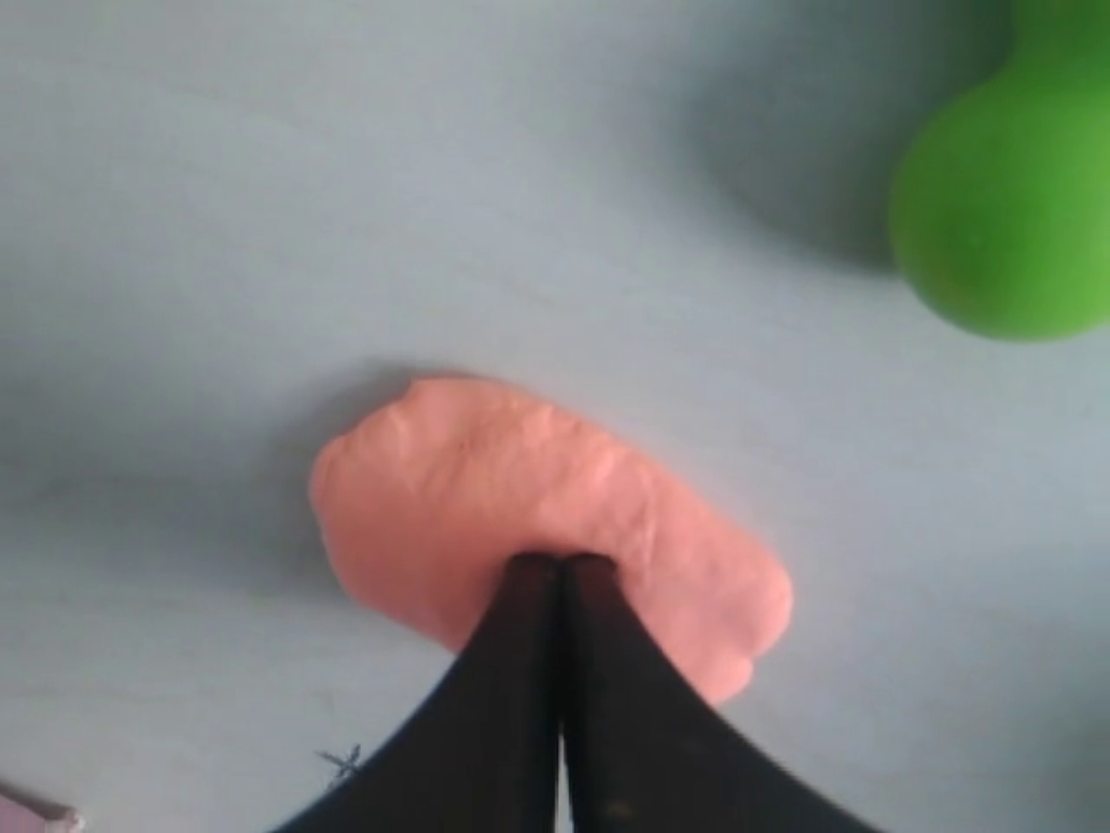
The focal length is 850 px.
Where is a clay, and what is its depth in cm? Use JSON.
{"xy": [469, 476], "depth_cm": 11.7}
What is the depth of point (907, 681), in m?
0.131
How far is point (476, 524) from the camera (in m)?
0.118
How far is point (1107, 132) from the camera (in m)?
0.083
